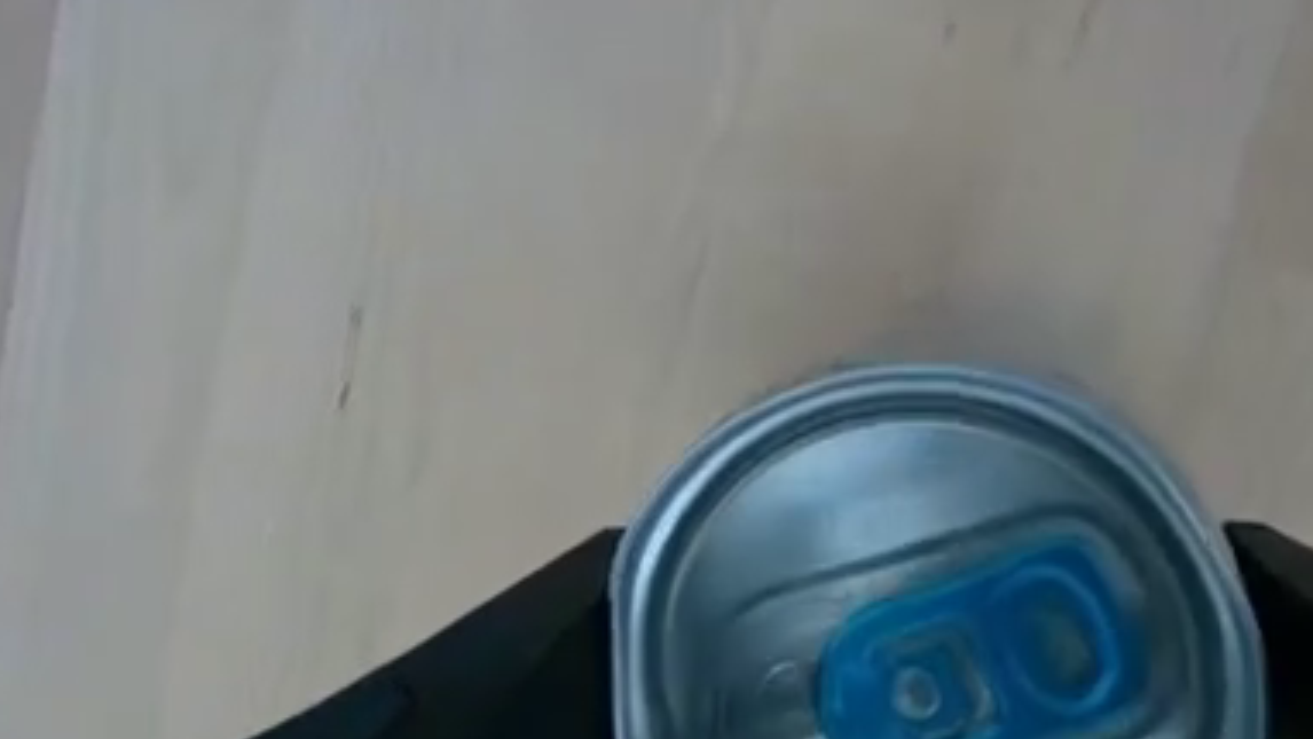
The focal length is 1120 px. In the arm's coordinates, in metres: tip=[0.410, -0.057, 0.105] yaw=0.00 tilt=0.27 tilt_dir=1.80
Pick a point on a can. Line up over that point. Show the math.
Can: pixel (943, 699)
Going straight down, the gripper lands at: (906, 573)
Offset right in the image ≈ 0.003 m
Offset up in the image ≈ -0.005 m
Image right, in the arm's axes = (cos(yaw), sin(yaw)) = (cos(0.00), sin(0.00)) = (1.000, 0.000)
Image up, in the arm's axes = (-sin(yaw), cos(yaw)) = (0.000, 1.000)
Move = offset right * image right + offset up * image up = 0.003 * (1.000, 0.000) + (-0.005) * (0.000, 1.000) = (0.003, -0.005) m
New position = tip + move = (0.410, -0.057) + (0.003, -0.005) = (0.413, -0.062) m
Distance to move = sqrt(0.003^2 + (-0.005)^2) = 0.006 m
Lined up before moving (within 0.02 m)? 0.006 < 0.02, so yes
